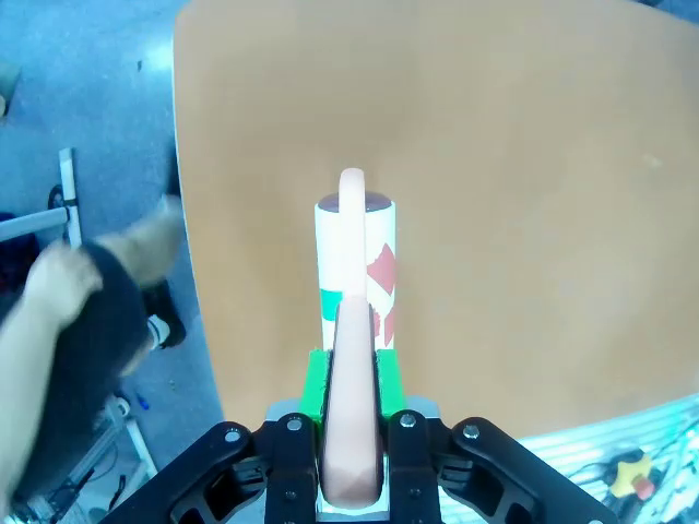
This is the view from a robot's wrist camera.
What's the depth to the surface at (608, 206)? Reply in plain English.
The surface at (608, 206) lies at roughly 40.2 centimetres from the camera.
Ranking the surface at (506, 401) and the surface at (185, 424) by distance from the camera, which comes out farther? Reply in plain English.
Comparing how far the surface at (506, 401) and the surface at (185, 424) are from the camera, the farther is the surface at (185, 424).
Is the surface at (600, 421) located more distant from the camera compared to the surface at (329, 38)? Return a boolean.
True
In this picture, how far from the camera is the surface at (158, 459)? Reply in plain English.
Looking through the camera, the surface at (158, 459) is about 156.9 centimetres away.
Compute the depth of the surface at (398, 43) in camera coordinates. Reply in plain English.
The distance from the camera to the surface at (398, 43) is 37.4 centimetres.
